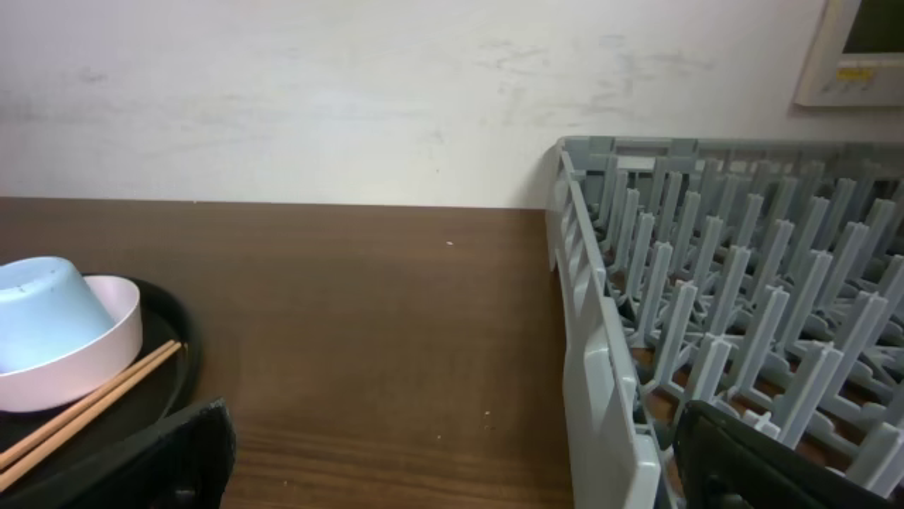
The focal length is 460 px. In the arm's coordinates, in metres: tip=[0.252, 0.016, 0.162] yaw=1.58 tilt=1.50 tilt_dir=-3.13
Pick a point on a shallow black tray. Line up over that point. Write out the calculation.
Shallow black tray: at (158, 396)
Spot straight below the gripper: below the image
Offset right in the image ≈ -0.217 m
Offset up in the image ≈ 0.173 m
Image right, in the arm's axes = (cos(yaw), sin(yaw)) = (cos(1.58), sin(1.58)) = (-0.009, 1.000)
Image up, in the arm's axes = (-sin(yaw), cos(yaw)) = (-1.000, -0.009)
Move = offset right * image right + offset up * image up = -0.217 * (-0.009, 1.000) + 0.173 * (-1.000, -0.009) = (-0.171, -0.219) m
New position = tip + move = (0.252, 0.016) + (-0.171, -0.219) = (0.081, -0.203) m
Length of the move = sqrt((-0.171)^2 + (-0.219)^2) = 0.278 m
Lined up to begin with (within 0.02 m)? 0.278 >= 0.02, so no
